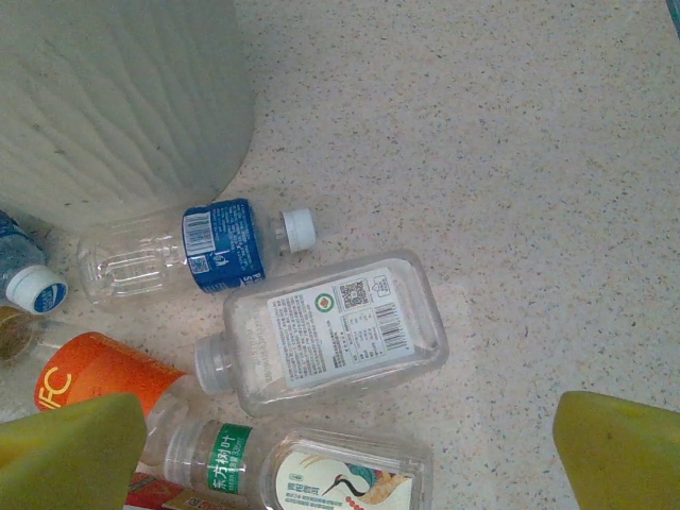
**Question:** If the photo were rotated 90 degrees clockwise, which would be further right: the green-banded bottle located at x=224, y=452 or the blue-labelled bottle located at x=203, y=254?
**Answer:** The blue-labelled bottle.

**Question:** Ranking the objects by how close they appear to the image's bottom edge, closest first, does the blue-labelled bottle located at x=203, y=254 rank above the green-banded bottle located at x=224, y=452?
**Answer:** No.

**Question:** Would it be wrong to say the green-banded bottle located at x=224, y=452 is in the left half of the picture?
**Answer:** No.

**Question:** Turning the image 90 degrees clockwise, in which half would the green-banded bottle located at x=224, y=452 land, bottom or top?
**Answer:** Top.

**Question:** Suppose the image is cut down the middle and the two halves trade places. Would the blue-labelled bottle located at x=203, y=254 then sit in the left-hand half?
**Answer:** No.

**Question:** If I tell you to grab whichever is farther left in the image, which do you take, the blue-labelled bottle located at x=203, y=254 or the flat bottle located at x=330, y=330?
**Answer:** The blue-labelled bottle.

